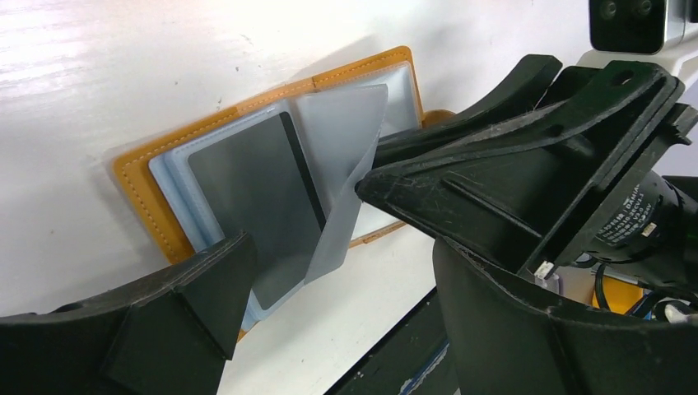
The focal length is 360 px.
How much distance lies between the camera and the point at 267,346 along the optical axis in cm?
20.0

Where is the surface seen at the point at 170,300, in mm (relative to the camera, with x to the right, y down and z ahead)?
(-43, 23, 83)

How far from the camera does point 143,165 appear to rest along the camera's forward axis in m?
0.142

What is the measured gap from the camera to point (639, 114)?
0.452 feet

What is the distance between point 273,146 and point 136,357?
0.385 ft

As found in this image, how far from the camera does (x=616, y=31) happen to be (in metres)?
0.180

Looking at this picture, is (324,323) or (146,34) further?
(324,323)

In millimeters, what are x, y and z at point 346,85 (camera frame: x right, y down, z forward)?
(-4, -68, 207)

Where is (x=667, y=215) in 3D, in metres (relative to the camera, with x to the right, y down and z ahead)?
(0.161, 0.007, 0.181)

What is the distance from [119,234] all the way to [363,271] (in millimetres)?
149

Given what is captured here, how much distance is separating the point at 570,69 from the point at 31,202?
241 millimetres

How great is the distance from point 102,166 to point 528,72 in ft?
0.665

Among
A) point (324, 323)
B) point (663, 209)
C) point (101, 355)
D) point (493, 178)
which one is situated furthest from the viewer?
point (324, 323)

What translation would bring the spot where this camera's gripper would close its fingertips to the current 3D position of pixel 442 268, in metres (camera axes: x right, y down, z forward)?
(0.037, 0.008, -0.020)

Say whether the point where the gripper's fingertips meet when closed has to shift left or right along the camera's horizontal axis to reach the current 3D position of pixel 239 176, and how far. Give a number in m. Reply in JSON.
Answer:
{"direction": "left", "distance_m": 0.048}

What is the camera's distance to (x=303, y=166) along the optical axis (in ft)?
0.609

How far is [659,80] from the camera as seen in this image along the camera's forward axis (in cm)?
13.6

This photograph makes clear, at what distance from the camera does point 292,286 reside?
7.70 inches

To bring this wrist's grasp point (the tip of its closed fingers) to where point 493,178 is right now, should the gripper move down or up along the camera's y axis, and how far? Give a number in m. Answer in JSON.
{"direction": "up", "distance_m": 0.026}

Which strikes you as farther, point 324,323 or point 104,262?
point 324,323

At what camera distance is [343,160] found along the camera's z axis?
17.9 cm

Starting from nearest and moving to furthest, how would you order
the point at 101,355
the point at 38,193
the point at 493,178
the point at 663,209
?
the point at 101,355 → the point at 38,193 → the point at 493,178 → the point at 663,209

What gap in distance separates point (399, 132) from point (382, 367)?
0.183m

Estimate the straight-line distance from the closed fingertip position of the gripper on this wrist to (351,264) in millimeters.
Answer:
91

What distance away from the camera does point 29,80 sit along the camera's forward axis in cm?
11.5

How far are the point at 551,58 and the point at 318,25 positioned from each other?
0.123m

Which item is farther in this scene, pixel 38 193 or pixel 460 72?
pixel 460 72
